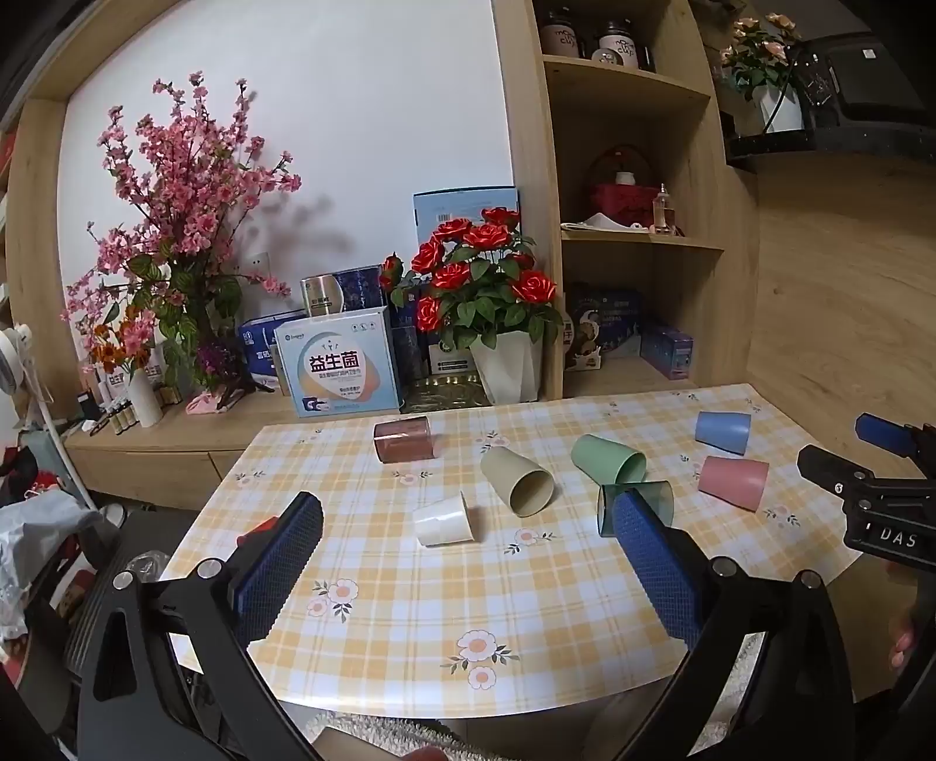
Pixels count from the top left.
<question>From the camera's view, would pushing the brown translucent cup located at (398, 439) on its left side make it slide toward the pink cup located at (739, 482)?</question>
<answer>yes</answer>
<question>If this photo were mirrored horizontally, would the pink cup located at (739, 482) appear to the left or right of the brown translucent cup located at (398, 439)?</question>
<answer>left</answer>
